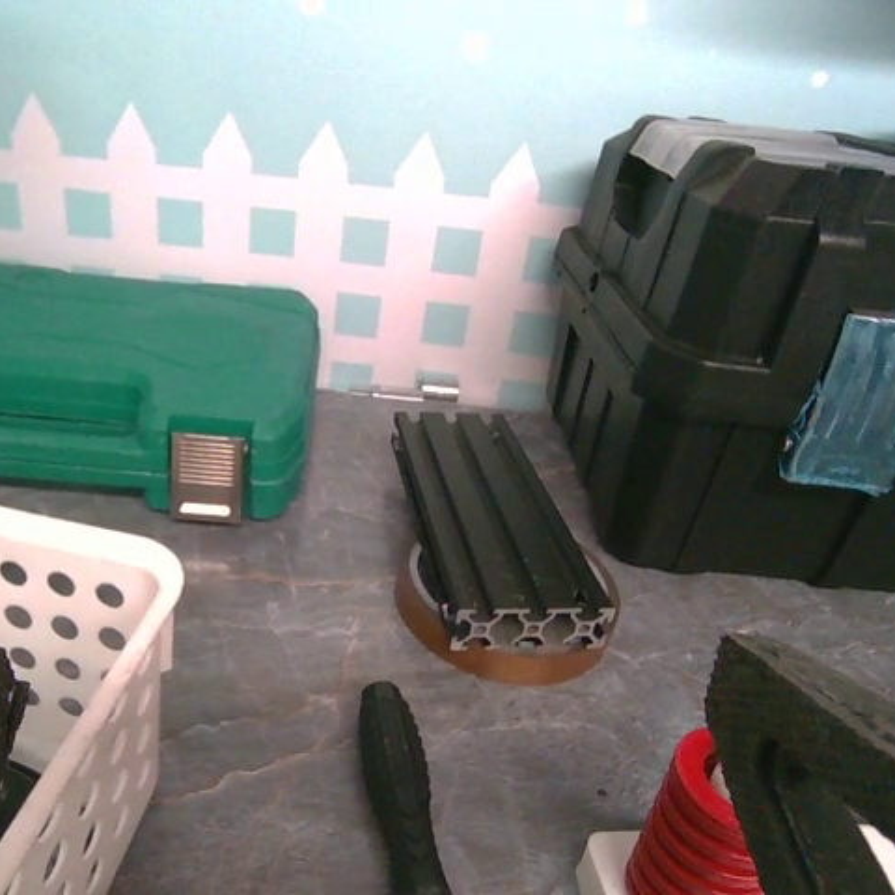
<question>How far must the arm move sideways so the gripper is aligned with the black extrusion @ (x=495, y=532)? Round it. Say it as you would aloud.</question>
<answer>Right four centimetres</answer>
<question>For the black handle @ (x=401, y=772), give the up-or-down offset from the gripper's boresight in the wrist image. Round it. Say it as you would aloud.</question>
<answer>Down eleven centimetres</answer>
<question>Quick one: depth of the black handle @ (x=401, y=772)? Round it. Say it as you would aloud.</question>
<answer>Twenty-two centimetres</answer>
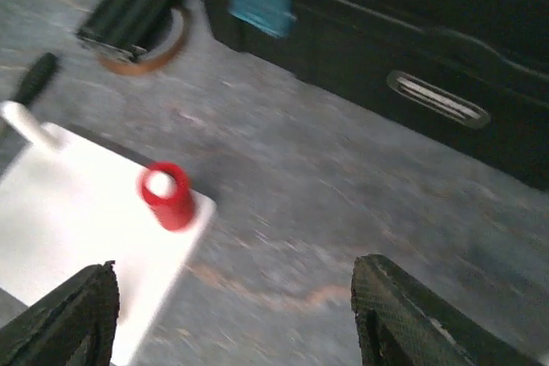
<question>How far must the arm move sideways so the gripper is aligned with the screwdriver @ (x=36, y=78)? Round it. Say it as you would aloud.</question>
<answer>Left seventeen centimetres</answer>
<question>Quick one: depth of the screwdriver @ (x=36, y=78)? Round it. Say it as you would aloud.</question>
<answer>Thirty-five centimetres</answer>
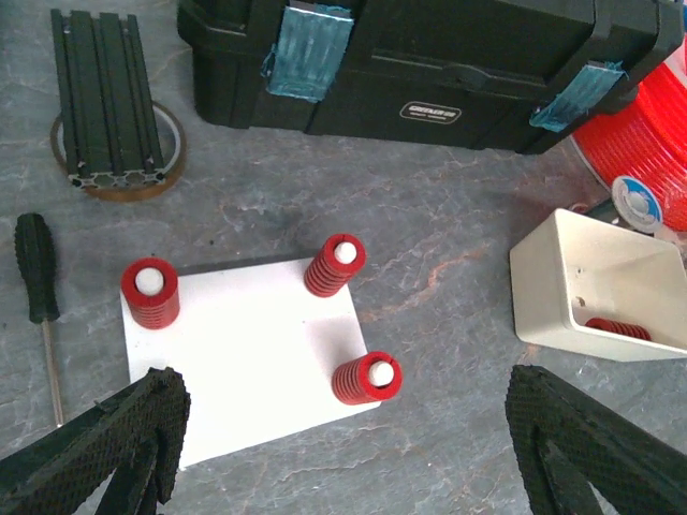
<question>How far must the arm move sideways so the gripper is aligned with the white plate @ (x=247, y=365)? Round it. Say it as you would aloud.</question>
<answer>Left eight centimetres</answer>
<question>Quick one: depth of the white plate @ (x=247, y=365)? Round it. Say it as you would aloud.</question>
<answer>Twenty-eight centimetres</answer>
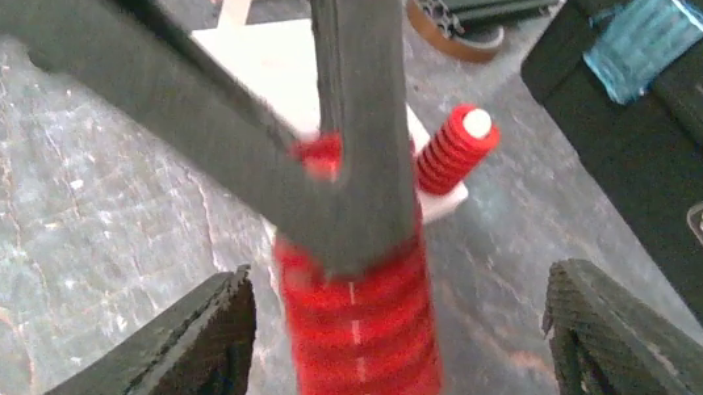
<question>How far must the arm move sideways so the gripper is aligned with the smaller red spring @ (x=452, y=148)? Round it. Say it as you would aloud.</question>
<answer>Right three centimetres</answer>
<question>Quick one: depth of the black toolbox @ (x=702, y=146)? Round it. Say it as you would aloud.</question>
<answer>Thirty-two centimetres</answer>
